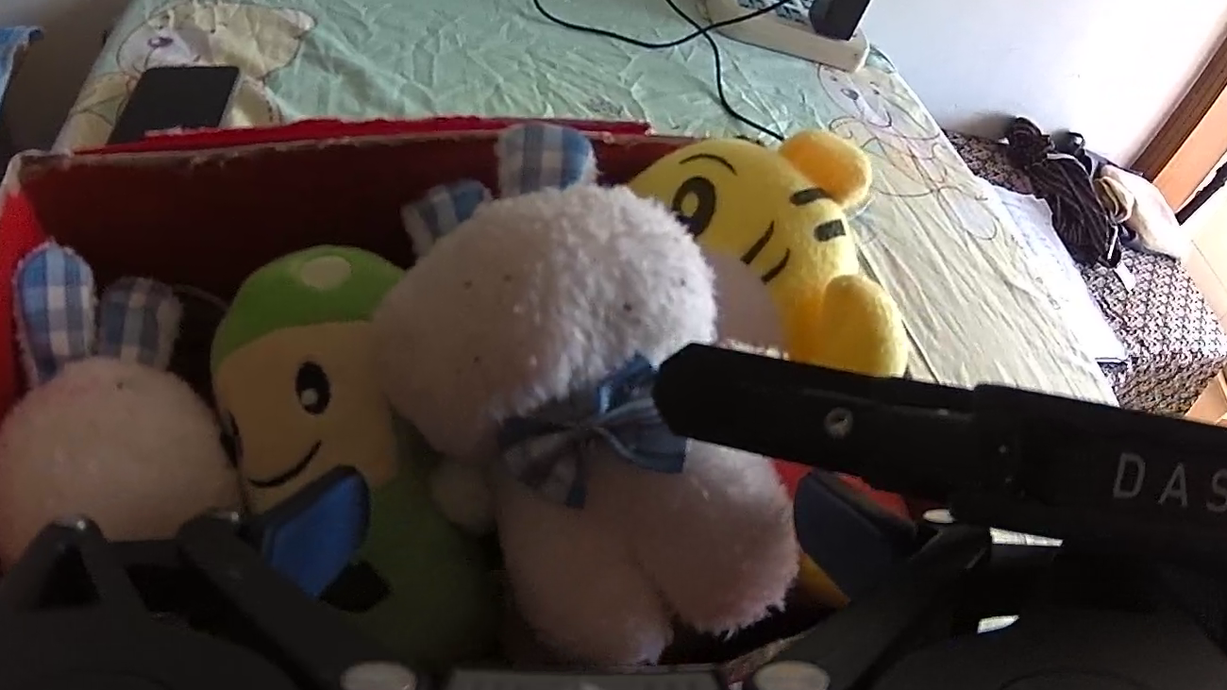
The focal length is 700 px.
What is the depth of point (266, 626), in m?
0.065
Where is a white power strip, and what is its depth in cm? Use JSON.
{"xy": [783, 28], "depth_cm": 62.3}
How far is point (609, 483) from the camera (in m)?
0.148
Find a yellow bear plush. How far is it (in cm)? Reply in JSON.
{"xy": [763, 207], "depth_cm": 21.3}
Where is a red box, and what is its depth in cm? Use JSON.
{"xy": [186, 207], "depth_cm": 20.9}
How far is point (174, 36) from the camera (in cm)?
42.8
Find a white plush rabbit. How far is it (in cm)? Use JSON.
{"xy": [537, 313], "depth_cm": 13.9}
